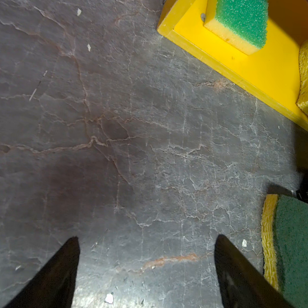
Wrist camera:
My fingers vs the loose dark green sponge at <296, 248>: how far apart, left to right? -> Maybe 15 cm to the right.
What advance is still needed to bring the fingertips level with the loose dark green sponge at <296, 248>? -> Approx. 6 cm.
